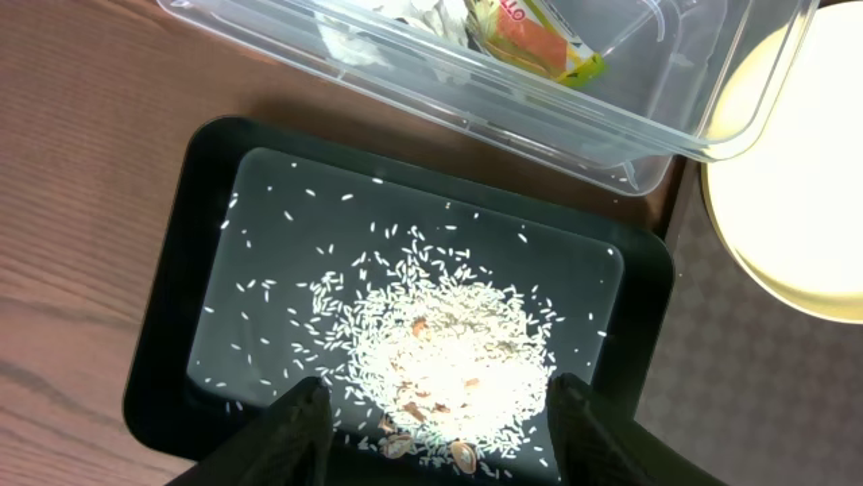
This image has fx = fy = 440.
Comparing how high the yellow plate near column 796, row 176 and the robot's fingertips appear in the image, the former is higher.
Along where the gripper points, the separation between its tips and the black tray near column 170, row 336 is 13.5 cm.
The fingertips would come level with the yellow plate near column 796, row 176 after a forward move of 19.0 cm.
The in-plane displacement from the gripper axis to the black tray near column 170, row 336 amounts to 15.5 cm to the left and 9.0 cm down.
